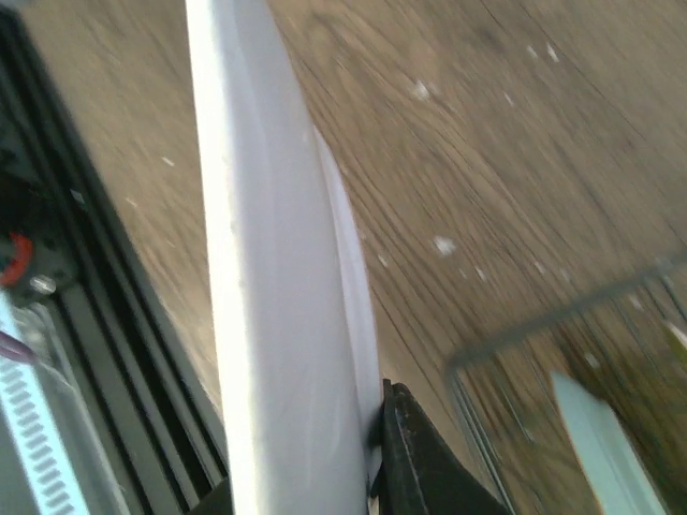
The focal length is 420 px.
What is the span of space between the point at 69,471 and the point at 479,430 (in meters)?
0.36

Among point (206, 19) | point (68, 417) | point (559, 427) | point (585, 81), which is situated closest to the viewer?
point (206, 19)

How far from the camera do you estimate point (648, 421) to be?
34.7 centimetres

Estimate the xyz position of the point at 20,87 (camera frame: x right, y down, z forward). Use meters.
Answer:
(-0.355, -0.188, 0.459)

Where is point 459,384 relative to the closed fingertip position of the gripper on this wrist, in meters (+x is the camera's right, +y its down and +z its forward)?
(0.102, 0.076, 0.268)

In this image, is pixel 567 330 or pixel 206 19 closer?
pixel 206 19

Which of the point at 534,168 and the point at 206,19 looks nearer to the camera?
the point at 206,19

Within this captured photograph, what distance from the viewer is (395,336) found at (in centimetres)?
37.6

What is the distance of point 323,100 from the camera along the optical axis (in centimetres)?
43.1

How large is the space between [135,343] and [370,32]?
39.6 centimetres

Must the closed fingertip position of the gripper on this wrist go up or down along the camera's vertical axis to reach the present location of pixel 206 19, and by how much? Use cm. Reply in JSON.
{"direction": "up", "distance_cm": 7.0}

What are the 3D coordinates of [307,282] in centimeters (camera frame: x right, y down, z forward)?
(-0.5, 0.4, 6.7)

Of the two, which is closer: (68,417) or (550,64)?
(68,417)

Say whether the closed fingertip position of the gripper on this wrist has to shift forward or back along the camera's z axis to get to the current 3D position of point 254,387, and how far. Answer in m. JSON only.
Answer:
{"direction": "back", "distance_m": 0.039}

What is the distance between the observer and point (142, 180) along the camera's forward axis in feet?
1.40

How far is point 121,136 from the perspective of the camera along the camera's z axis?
1.440 ft

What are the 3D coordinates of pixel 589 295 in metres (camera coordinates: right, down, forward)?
(0.222, 0.034, 0.371)

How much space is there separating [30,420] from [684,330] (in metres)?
0.59

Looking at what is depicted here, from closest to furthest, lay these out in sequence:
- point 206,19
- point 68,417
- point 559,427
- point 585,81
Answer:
1. point 206,19
2. point 559,427
3. point 68,417
4. point 585,81

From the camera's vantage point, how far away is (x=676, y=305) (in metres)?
0.36

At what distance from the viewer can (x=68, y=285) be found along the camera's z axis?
15.87 inches

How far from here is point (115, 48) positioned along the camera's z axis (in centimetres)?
46.3

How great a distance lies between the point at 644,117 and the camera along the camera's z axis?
1.323 feet

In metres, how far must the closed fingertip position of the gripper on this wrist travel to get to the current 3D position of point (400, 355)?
0.29

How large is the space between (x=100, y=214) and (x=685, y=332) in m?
0.56

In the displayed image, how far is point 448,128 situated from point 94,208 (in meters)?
0.37

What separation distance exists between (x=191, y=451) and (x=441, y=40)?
470mm
